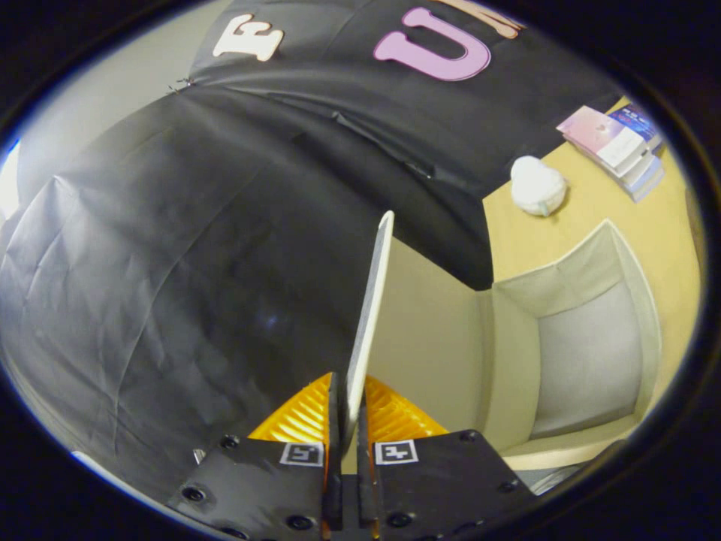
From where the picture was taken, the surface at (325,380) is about 119 millimeters away.
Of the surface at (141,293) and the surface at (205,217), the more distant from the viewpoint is the surface at (205,217).
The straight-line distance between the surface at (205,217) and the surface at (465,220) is 757 millimeters.
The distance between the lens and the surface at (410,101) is 576 millimeters.
